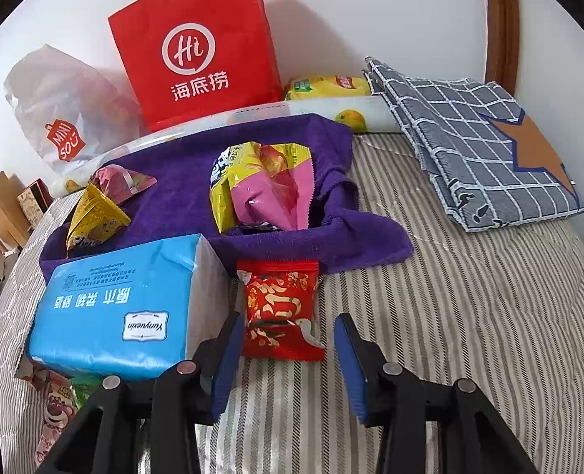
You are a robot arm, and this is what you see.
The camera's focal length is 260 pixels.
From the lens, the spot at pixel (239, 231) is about 7.2 inches away.
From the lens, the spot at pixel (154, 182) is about 11.9 inches away.
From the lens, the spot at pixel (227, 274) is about 7.1 inches away.
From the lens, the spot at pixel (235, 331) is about 3.9 inches away.
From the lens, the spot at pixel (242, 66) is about 11.7 inches away.
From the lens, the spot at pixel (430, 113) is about 9.6 inches away.
